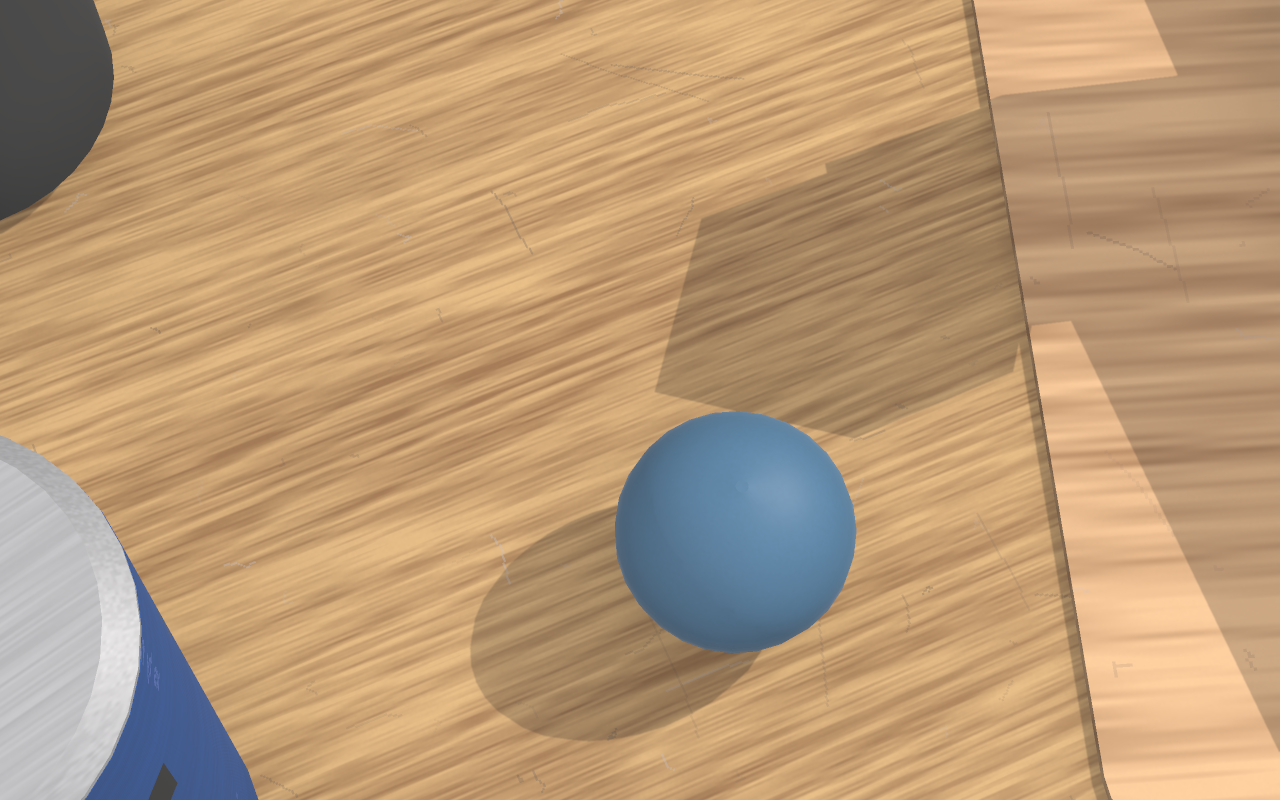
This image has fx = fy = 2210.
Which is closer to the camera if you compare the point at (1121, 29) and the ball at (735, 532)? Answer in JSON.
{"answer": "ball at (735, 532)"}

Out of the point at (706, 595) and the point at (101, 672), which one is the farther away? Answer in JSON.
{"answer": "point at (706, 595)"}

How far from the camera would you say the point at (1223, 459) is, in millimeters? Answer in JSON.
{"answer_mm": 421}

